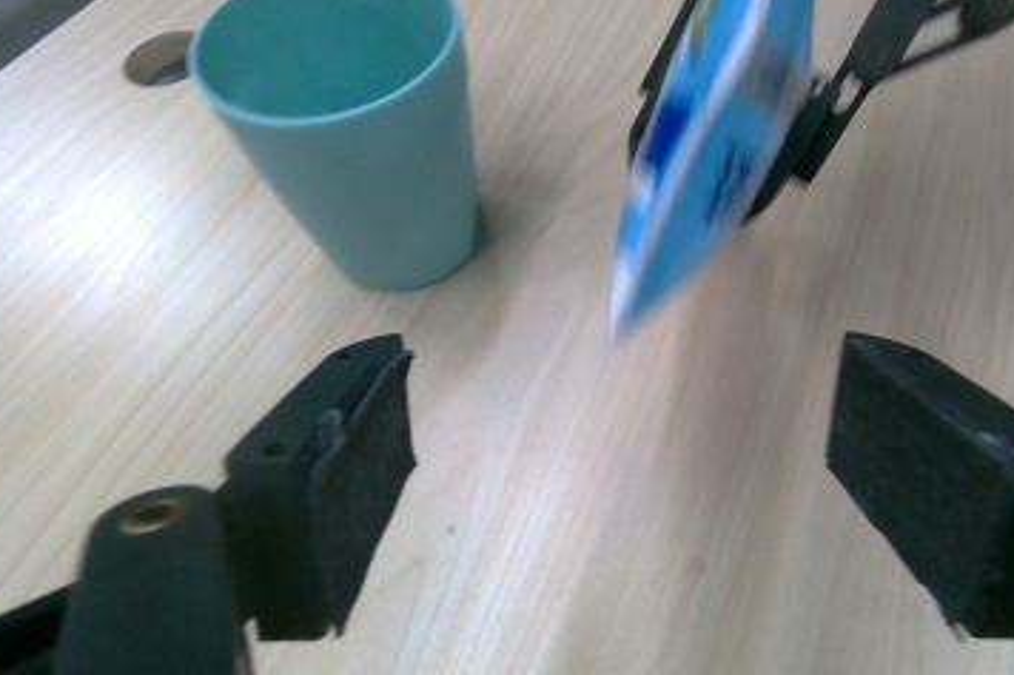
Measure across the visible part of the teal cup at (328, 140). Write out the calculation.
True size ≈ 7.5 cm
Endpoints: (237, 140), (471, 140)
Apparent size = 471 - 237 = 234 px
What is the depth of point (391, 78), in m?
0.257
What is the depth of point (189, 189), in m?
0.304
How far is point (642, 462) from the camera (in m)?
0.226
